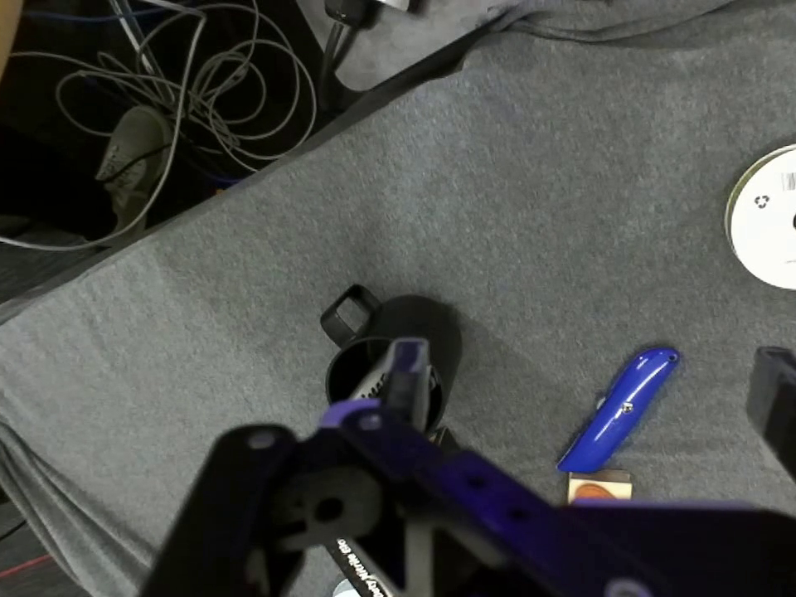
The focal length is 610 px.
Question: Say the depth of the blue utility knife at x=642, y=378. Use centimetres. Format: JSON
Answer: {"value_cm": 48.1}

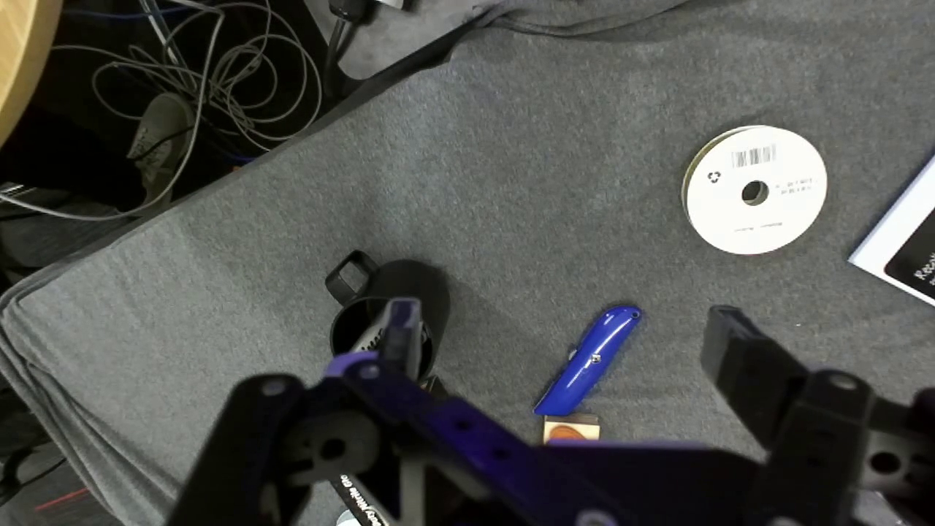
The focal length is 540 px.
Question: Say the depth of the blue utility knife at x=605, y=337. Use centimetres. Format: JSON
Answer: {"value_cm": 48.2}

